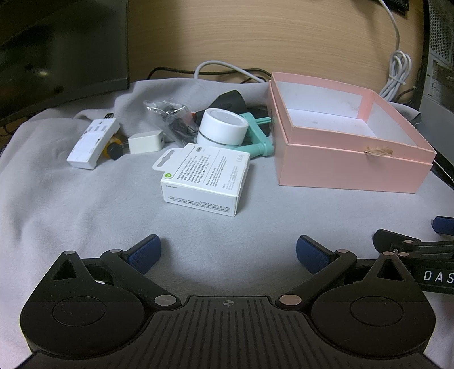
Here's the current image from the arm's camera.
> How wide does the hand have to open to take the box at pixel column 205, row 177? Tell me briefly.
It measures about 7.0 centimetres.
> Let me know the depth of the grey cloth at pixel column 56, row 206. Tell me briefly.
That's 16.8 centimetres.
